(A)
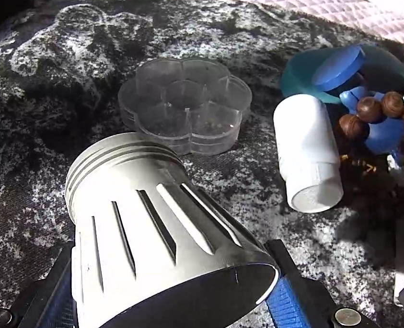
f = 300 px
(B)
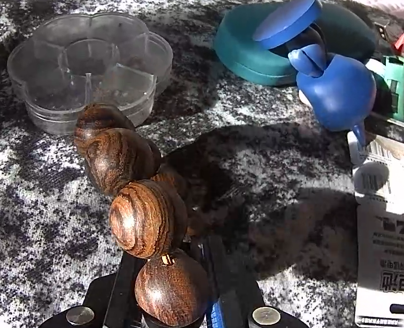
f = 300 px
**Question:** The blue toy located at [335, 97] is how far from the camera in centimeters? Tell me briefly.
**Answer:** That's 20.6 cm.

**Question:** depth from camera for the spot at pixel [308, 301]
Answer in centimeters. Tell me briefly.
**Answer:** The depth is 16.0 cm.

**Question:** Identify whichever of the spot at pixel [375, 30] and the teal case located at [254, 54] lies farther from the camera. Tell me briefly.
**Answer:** Probably the spot at pixel [375, 30].

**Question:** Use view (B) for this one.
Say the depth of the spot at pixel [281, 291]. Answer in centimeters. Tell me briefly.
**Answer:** Approximately 16.1 cm.

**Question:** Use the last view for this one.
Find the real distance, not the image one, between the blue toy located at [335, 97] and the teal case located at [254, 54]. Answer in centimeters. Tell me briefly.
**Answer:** Somewhere around 6.0 cm.

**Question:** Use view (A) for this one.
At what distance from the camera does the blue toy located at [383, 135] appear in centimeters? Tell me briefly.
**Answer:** About 25.3 cm.

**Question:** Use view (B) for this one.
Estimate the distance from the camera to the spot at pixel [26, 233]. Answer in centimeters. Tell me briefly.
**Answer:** The spot at pixel [26, 233] sits about 14.6 cm away.

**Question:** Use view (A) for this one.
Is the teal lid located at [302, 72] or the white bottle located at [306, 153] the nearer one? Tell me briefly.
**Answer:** The white bottle is the nearer one.

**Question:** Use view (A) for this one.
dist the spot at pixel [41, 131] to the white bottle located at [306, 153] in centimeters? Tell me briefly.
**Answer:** Around 19.2 cm.

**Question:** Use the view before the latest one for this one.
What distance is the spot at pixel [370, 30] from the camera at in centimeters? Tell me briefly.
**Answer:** About 43.8 cm from the camera.

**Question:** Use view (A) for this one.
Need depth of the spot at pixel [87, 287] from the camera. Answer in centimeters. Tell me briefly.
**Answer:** I'd estimate 8.3 cm.

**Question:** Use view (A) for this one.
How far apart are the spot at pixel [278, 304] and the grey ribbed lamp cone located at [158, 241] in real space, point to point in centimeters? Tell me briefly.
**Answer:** Approximately 4.0 cm.

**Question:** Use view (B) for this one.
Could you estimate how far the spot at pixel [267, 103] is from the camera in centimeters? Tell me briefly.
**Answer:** 23.3 cm or so.

